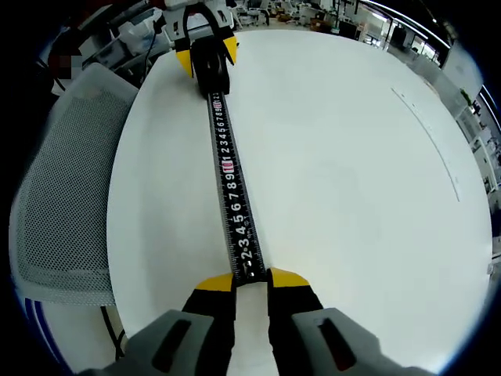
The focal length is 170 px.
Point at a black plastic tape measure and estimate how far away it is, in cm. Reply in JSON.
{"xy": [246, 258], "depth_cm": 11.8}
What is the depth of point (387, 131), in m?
0.176
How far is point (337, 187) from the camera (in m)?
0.149
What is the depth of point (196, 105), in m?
0.206
